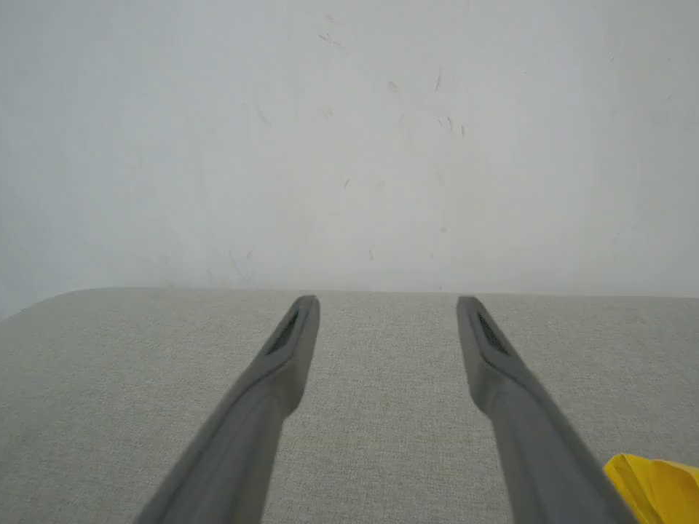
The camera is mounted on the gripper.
camera-to-spot at pixel <328, 306> distance - 44.9 centimeters
camera-to-spot at pixel <218, 53> distance - 53.0 centimeters
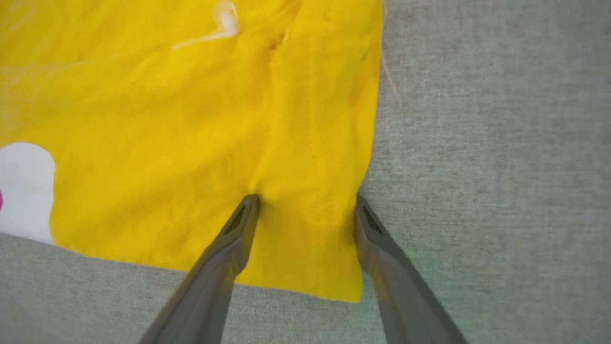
camera-to-spot at pixel <369, 209> distance - 9.0 centimeters
camera-to-spot at pixel <312, 278> distance - 9.9 centimeters
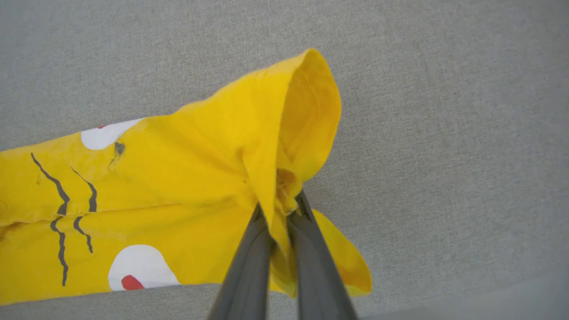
camera-to-spot at pixel <381, 172> distance - 17.3 centimeters
camera-to-spot at pixel <58, 155> distance - 18.4 centimeters
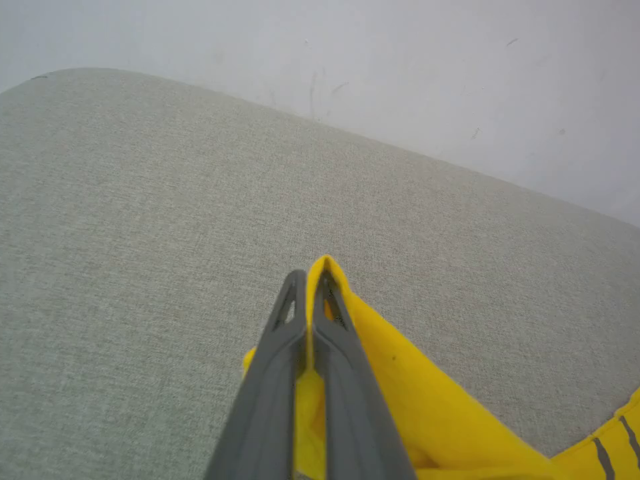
camera-to-spot at pixel <77, 191> distance - 20.1 centimeters
camera-to-spot at pixel <335, 357> distance - 7.0 centimeters
